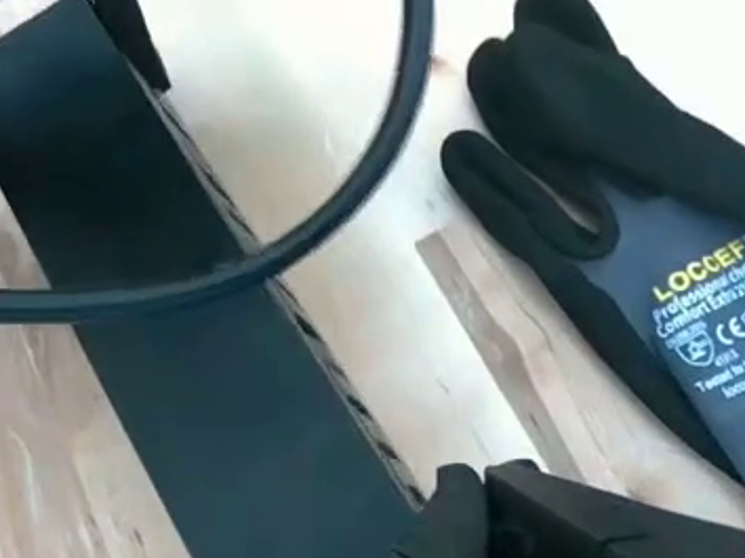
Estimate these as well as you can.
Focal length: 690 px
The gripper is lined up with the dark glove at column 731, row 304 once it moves 3.1 inches right and 0.2 inches up.
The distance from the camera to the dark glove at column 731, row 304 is 7.7 inches.
